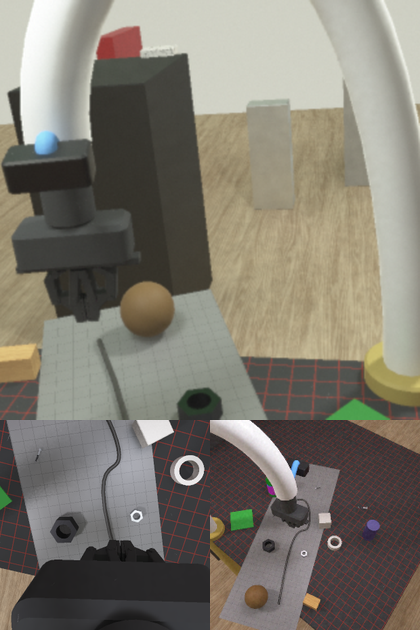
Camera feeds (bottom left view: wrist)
<question>I'd like the distance from the camera to the nut @ <63, 536>. Use centimetres. Reply in plain English.</question>
<answer>The range from the camera to the nut @ <63, 536> is 30.6 centimetres.</answer>
<question>Could you estimate how far the bolt @ <38, 454> is from the camera in centimetres? Reply in plain English.</question>
<answer>The range from the camera to the bolt @ <38, 454> is 26.8 centimetres.</answer>
<question>which is deeper the spot at pixel <3, 561> or the block @ <152, 427>
Reply in plain English.</question>
<answer>Of the spot at pixel <3, 561> and the block @ <152, 427>, the more remote from the camera is the spot at pixel <3, 561>.</answer>
<question>Out of the spot at pixel <37, 561> and the spot at pixel <40, 429>, which one is the farther away? Reply in plain English.</question>
<answer>Seen from the camera, of the spot at pixel <37, 561> and the spot at pixel <40, 429> the further one is the spot at pixel <37, 561>.</answer>
<question>Give the range difference of the spot at pixel <72, 545> relative to the spot at pixel <76, 433>. Use centimetres. Reply in plain English.</question>
<answer>The spot at pixel <72, 545> is more remote from the camera than the spot at pixel <76, 433> by 6.4 centimetres.</answer>
<question>More than 10 centimetres between the camera and the spot at pixel <69, 485>?</question>
<answer>Yes.</answer>
